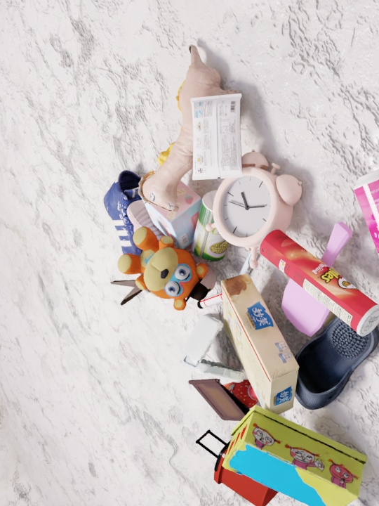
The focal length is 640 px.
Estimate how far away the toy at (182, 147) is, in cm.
112.8
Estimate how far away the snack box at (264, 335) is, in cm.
112.4
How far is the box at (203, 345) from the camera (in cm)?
125.6
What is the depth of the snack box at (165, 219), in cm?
121.8
